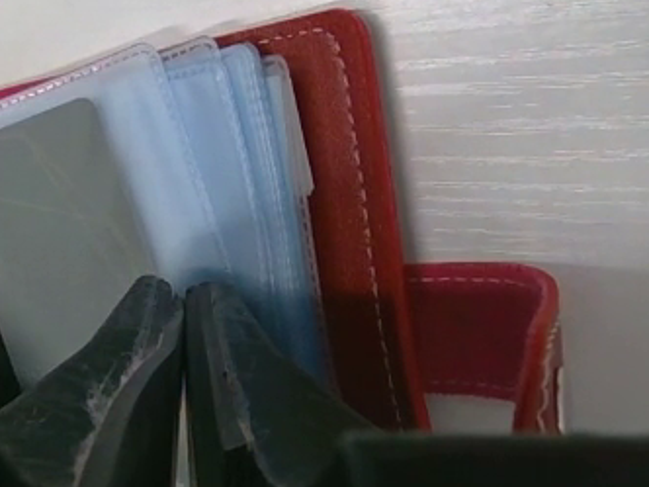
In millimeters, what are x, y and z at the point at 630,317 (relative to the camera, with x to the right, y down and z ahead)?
(41, 10, 124)

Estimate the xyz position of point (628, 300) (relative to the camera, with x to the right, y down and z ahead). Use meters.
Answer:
(0.041, 0.008, 0.123)

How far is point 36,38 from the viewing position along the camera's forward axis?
0.160 meters

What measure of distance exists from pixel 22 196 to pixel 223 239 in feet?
0.149

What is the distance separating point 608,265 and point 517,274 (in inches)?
0.48

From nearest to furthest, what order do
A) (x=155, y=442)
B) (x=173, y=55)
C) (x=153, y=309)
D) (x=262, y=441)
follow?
(x=262, y=441) < (x=155, y=442) < (x=153, y=309) < (x=173, y=55)

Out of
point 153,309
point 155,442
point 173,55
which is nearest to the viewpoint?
point 155,442

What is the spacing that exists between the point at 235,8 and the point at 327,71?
21mm

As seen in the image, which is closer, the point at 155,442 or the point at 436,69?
the point at 155,442

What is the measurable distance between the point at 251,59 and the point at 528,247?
5.1cm

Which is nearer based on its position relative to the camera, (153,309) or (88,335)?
(153,309)

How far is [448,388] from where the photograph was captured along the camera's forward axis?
13.6 centimetres

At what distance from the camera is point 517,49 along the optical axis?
0.120 m

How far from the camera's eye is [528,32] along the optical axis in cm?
11.9

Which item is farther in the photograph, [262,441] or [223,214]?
[223,214]

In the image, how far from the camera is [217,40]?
0.141 metres

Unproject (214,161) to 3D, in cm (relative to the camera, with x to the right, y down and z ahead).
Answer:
(-1.9, -1.4, 13.8)

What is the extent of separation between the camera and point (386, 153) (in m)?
0.129

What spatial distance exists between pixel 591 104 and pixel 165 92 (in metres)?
0.066

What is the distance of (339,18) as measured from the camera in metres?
0.128

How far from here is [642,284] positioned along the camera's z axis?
12.2 centimetres

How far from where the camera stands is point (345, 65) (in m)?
0.129
